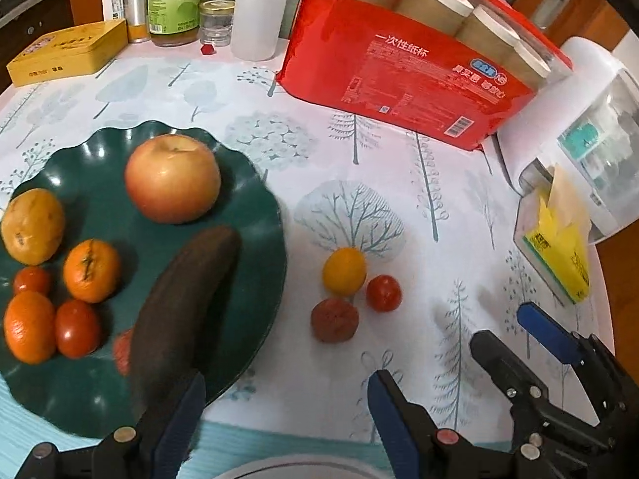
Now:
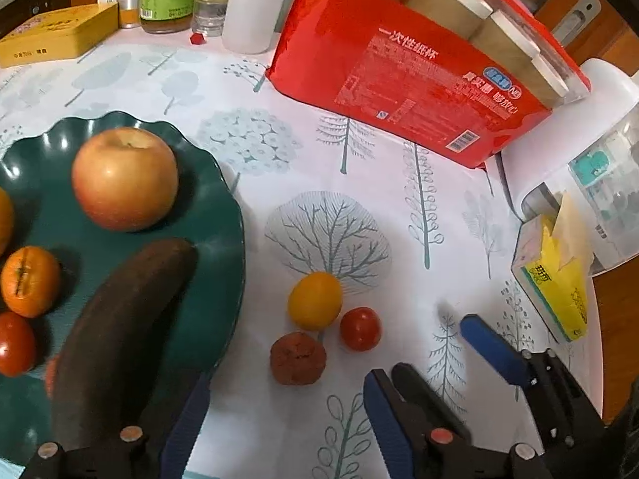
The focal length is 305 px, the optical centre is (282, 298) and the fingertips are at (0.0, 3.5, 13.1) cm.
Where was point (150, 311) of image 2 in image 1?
[211, 285]
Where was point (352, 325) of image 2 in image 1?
[377, 290]
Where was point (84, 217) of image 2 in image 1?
[136, 213]
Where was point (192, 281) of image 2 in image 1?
[240, 261]
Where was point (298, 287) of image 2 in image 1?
[329, 261]
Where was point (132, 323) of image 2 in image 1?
[199, 294]
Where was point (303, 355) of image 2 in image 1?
[339, 315]
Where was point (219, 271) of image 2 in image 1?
[262, 253]
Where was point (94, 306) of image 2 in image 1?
[165, 282]
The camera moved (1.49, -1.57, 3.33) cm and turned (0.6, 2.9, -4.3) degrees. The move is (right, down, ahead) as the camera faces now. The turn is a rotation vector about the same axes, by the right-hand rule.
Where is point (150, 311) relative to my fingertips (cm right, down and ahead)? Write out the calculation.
Match in image 1: (211, 285)
Lens distortion: too large to triangulate
Depth ≈ 13.6 cm
Right of the camera ≈ -6.4 cm
Down from the camera ≈ 0.6 cm
Offset = (right, down, depth) - fingertips = (-6.4, 0.6, 13.6) - (0.0, 3.5, 13.1) = (-6.4, -2.9, 0.5) cm
Would the fingertips close on that exact spot? no
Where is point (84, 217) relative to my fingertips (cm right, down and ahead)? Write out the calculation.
Match in image 1: (136, 213)
Lens distortion: too large to triangulate
Depth ≈ 17.0 cm
Right of the camera ≈ -13.6 cm
Down from the camera ≈ -5.6 cm
Offset = (right, down, depth) - fingertips = (-13.6, -5.6, 17.0) - (0.0, 3.5, 13.1) = (-13.6, -9.1, 3.9) cm
Would the fingertips close on that exact spot? no
